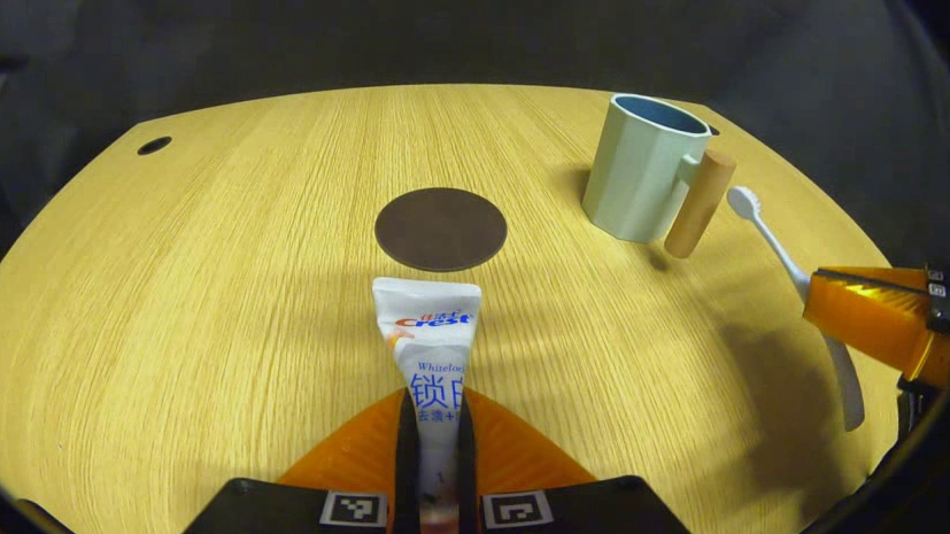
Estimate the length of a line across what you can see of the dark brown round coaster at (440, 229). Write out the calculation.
Real size ~ 8.8 cm
Opposite edges: (373, 230), (508, 230)
Size in pixels = 508 - 373 = 135 px
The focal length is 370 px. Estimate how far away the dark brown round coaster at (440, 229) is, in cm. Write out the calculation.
Distance = focal length * real size / size in pixels = 370 * 8.8 / 135 = 24.1 cm
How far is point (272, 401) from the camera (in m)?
0.144
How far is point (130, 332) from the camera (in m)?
0.159
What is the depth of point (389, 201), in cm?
26.2
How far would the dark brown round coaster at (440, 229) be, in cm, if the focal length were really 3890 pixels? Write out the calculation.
Distance = focal length * real size / size in pixels = 3890 * 8.8 / 135 = 253.6 cm
